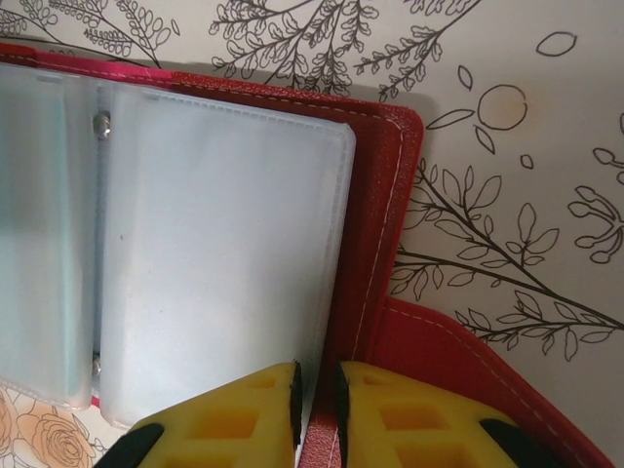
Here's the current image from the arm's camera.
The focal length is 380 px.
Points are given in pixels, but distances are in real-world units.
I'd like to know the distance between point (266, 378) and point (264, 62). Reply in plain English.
Approximately 7.0 cm.

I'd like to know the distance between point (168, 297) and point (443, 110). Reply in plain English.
Approximately 7.8 cm.

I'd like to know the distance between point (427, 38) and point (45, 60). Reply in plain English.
Approximately 9.7 cm.

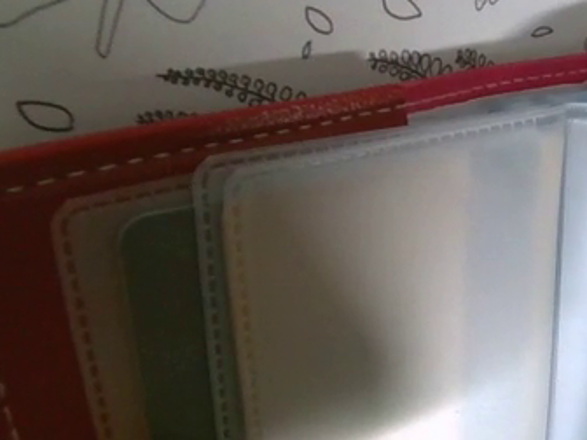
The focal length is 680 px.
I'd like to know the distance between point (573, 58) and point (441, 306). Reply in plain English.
Approximately 4.9 cm.

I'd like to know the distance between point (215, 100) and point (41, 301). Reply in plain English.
Approximately 3.0 cm.

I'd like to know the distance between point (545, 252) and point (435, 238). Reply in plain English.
Approximately 2.6 cm.

